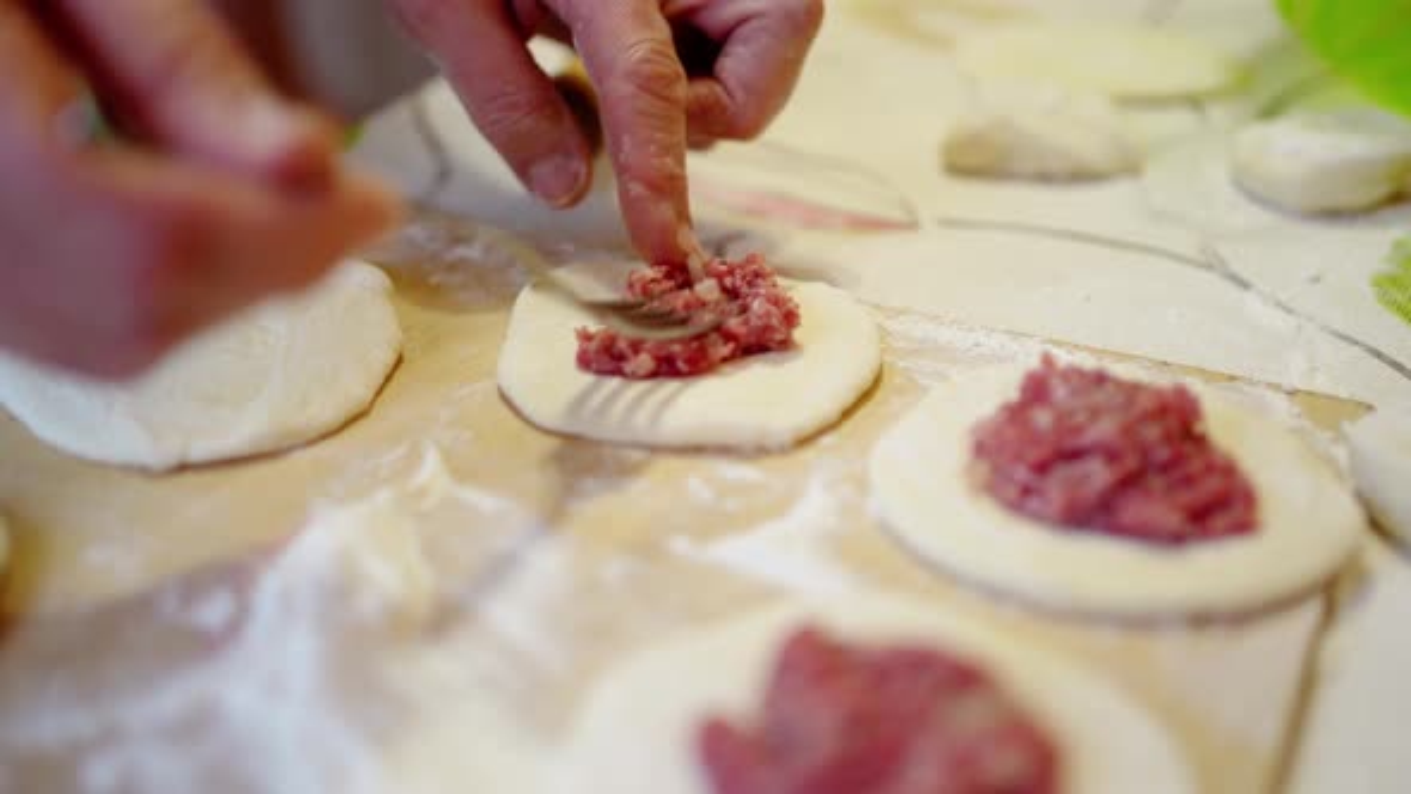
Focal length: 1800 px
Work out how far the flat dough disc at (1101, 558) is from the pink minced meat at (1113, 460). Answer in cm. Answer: Around 2.3 cm, point to point.
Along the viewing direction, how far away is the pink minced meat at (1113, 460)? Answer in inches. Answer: 15.6 in.
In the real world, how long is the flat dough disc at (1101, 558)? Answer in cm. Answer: Roughly 10.5 cm at its longest.
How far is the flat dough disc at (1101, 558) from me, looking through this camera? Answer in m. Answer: Somewhere near 0.387 m.
